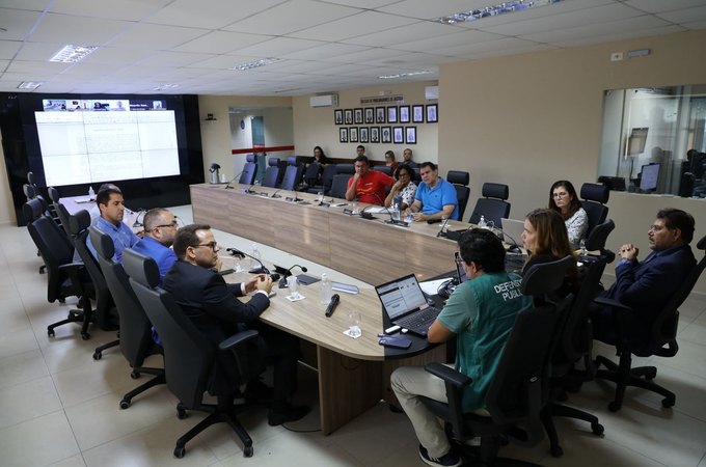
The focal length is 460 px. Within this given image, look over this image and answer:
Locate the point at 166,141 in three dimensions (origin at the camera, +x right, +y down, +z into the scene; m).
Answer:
(-4.28, -2.11, 10.56)

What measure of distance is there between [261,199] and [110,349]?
3.41 metres

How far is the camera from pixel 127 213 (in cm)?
533

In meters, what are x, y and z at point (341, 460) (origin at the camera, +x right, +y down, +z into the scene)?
(-0.06, 1.19, 2.41)

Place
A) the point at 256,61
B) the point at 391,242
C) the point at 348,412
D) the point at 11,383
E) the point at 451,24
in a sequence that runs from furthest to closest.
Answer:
the point at 256,61 > the point at 391,242 > the point at 451,24 > the point at 11,383 > the point at 348,412

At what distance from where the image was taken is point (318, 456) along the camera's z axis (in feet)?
8.02

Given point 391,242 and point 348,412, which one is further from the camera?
point 391,242

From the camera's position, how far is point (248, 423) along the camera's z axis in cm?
275

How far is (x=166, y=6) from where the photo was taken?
3.04 m

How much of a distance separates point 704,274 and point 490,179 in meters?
2.64

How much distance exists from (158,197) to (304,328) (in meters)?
9.33

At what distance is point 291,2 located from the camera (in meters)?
3.06

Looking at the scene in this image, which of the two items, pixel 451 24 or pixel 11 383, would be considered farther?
pixel 451 24

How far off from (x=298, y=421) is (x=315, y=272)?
2.84 metres

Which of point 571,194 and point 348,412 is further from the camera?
point 571,194

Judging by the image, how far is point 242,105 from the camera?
455 inches

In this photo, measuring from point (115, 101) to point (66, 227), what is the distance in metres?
7.10

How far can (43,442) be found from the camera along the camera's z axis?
2629 millimetres

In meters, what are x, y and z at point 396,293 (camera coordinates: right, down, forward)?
(0.23, 0.32, 2.44)

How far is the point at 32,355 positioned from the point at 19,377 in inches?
14.4

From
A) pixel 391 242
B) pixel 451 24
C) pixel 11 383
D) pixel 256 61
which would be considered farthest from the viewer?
pixel 256 61

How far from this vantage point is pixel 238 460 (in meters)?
2.44

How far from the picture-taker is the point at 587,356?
2656 mm
